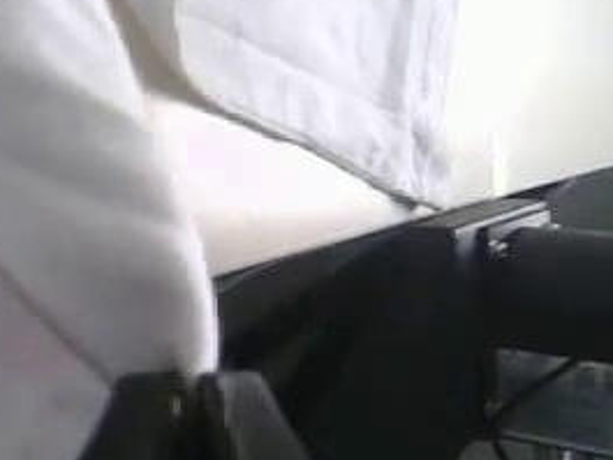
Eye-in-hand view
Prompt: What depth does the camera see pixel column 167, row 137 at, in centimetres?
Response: around 34.7 cm

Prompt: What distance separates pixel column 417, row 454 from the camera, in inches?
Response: around 19.5 in

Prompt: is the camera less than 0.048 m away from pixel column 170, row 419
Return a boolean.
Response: false

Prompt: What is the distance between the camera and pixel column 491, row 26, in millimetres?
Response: around 572 mm

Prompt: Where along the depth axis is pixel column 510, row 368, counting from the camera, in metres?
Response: around 0.515 m

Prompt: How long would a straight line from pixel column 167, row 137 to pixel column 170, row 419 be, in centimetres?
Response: around 24.9 cm

